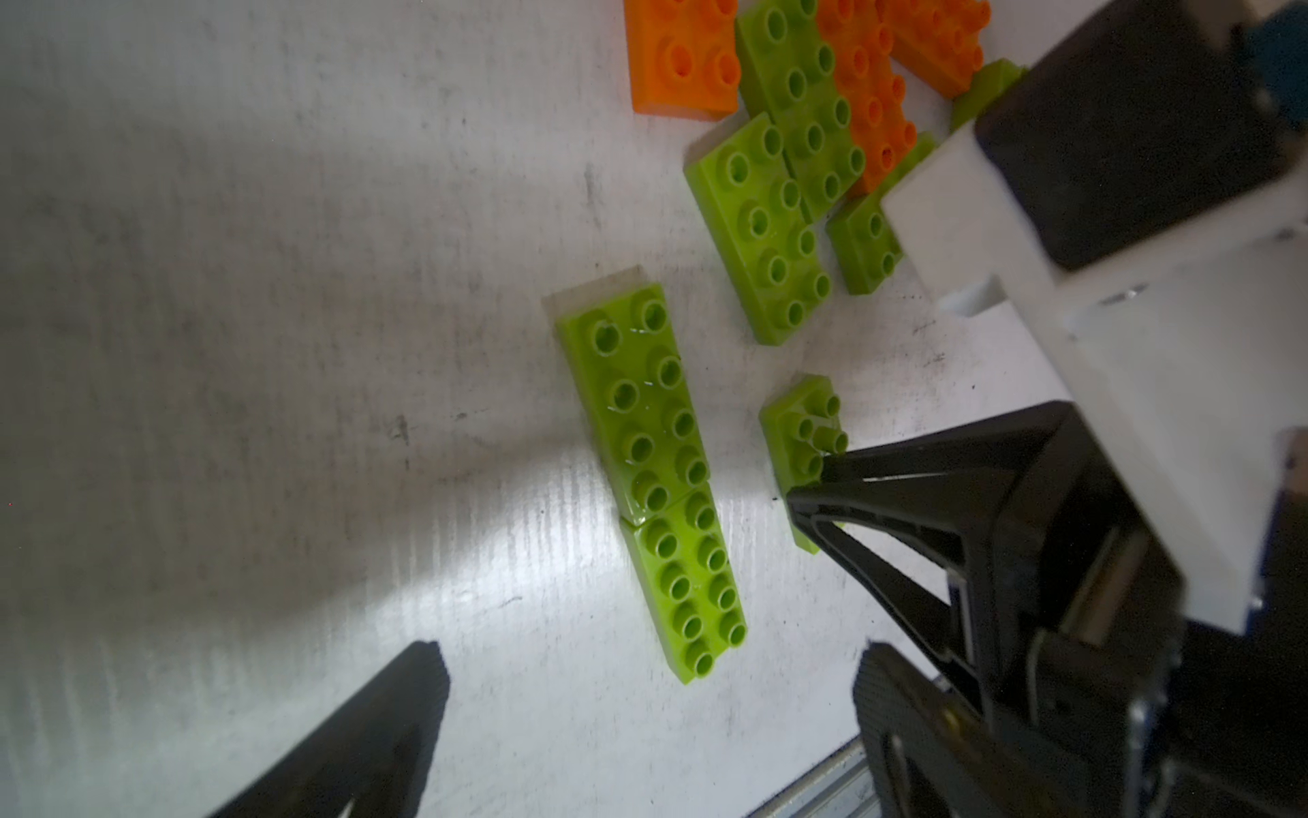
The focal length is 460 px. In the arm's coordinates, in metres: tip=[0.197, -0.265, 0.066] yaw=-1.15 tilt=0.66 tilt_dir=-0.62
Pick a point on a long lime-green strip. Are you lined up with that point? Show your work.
Long lime-green strip: pixel (650, 474)
Where the gripper would land if it went straight down: (554, 563)
Error right in the picture ≈ 0.026 m
Error up in the picture ≈ 0.024 m
Picture right, in the arm's axes = (cos(yaw), sin(yaw)) = (cos(-1.15), sin(-1.15)) = (0.408, -0.913)
Picture up, in the arm's axes = (-sin(yaw), cos(yaw)) = (0.913, 0.408)
Move = error right × picture right + error up × picture up = 0.026 × (0.408, -0.913) + 0.024 × (0.913, 0.408) = (0.033, -0.014) m
Goal = tip + move = (0.197, -0.265) + (0.033, -0.014) = (0.230, -0.279) m
Length of the move = √(0.033² + (-0.014)²) = 0.036 m
Lined up (within 0.02 m)? 0.036 ≥ 0.02, so no
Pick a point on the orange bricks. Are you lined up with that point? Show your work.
Orange bricks: pixel (679, 64)
Where the gripper would land if it went straight down: (554, 563)
Error right in the picture ≈ 0.033 m
Error up in the picture ≈ 0.131 m
Picture right, in the arm's axes = (cos(yaw), sin(yaw)) = (cos(-1.15), sin(-1.15)) = (0.408, -0.913)
Picture up, in the arm's axes = (-sin(yaw), cos(yaw)) = (0.913, 0.408)
Move = error right × picture right + error up × picture up = 0.033 × (0.408, -0.913) + 0.131 × (0.913, 0.408) = (0.133, 0.023) m
Goal = tip + move = (0.197, -0.265) + (0.133, 0.023) = (0.330, -0.242) m
Length of the move = √(0.133² + 0.023²) = 0.135 m
Lined up (within 0.02 m)? 0.135 ≥ 0.02, so no
